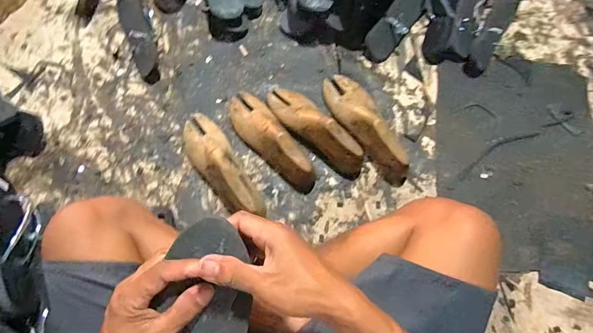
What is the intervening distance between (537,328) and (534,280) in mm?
78

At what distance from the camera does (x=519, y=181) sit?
2.293 feet

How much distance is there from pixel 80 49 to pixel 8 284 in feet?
1.596

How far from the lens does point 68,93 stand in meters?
0.706

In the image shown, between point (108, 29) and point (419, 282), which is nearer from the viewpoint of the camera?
point (419, 282)

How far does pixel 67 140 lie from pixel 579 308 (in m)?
0.986

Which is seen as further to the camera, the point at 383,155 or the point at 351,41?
the point at 351,41

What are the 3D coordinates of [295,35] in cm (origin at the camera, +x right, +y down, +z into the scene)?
(-0.5, -29.3, 77.0)

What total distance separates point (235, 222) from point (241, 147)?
35.5cm

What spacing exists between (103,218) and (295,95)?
1.424 feet

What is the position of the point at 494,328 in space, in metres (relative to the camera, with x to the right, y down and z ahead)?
(0.334, 0.273, 0.649)

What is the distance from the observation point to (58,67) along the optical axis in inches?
28.25

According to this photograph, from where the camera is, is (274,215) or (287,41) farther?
(287,41)

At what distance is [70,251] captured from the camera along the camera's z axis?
1.341 feet

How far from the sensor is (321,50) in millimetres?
766

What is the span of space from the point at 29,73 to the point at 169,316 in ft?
2.243

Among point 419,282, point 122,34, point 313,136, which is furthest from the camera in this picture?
point 122,34

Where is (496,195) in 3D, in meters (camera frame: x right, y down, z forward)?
(0.373, 0.051, 0.699)

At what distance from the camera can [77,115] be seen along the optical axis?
69.5cm

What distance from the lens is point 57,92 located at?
2.309 ft

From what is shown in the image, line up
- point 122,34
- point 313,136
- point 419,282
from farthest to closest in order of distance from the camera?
1. point 122,34
2. point 313,136
3. point 419,282

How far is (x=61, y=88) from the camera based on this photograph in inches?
27.80

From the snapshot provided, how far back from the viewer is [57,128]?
68.2cm
